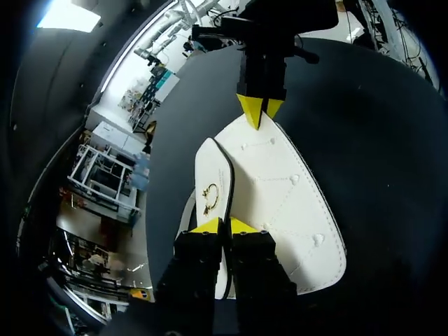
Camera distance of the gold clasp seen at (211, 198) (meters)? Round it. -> about 0.16 meters
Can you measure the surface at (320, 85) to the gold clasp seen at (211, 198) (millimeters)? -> about 233 millimeters
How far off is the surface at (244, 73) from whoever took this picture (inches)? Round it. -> about 5 inches
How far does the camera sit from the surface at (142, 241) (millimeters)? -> about 2315 millimeters
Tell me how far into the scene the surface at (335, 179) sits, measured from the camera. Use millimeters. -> about 122 millimeters
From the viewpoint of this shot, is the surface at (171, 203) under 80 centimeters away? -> yes
